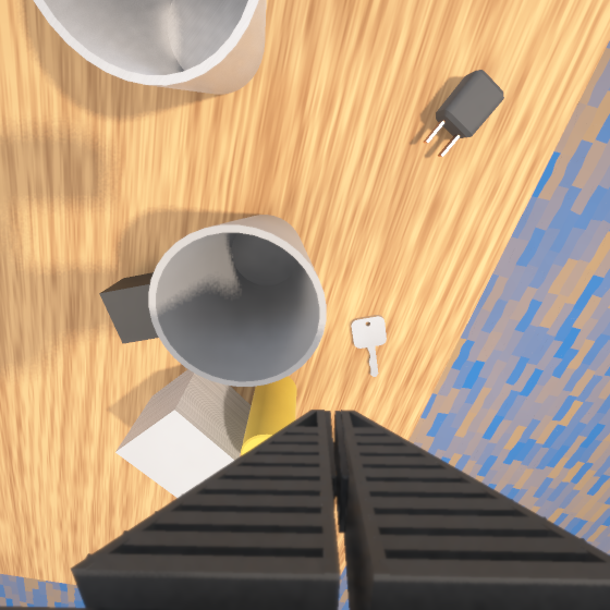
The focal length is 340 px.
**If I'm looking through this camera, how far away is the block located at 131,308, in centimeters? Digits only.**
22.8

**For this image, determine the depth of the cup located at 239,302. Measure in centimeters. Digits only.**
22.0

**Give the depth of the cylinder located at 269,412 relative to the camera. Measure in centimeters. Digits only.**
24.0

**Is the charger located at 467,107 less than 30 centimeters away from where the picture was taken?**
Yes

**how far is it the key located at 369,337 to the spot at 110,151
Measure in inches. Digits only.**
8.8

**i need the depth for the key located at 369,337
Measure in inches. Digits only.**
10.5

